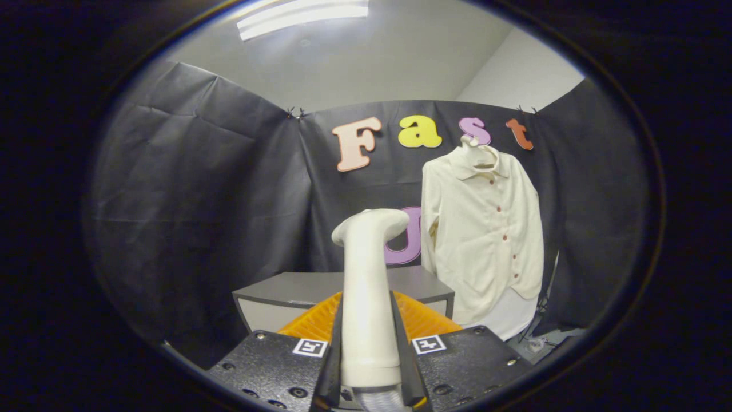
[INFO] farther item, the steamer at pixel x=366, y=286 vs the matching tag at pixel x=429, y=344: The steamer.
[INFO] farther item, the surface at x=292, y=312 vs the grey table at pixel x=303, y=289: The grey table at pixel x=303, y=289.
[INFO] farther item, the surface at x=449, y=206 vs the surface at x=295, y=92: The surface at x=295, y=92.
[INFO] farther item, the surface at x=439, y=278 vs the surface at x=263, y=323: The surface at x=439, y=278.
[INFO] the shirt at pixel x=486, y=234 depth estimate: 45.7 centimetres.
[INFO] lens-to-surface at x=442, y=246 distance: 46.5 centimetres.
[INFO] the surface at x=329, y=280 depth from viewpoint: 51.4 centimetres.
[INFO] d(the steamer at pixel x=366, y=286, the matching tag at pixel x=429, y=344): 6.5 centimetres.
